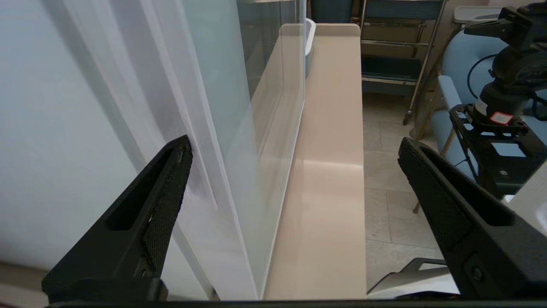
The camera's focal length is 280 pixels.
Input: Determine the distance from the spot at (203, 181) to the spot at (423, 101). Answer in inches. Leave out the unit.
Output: 95.3
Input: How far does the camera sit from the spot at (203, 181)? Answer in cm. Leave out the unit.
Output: 13.8
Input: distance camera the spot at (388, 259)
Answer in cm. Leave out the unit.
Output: 133.2
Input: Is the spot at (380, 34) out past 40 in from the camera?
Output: yes
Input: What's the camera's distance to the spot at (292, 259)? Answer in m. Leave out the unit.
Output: 0.317
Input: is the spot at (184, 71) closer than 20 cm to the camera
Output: yes
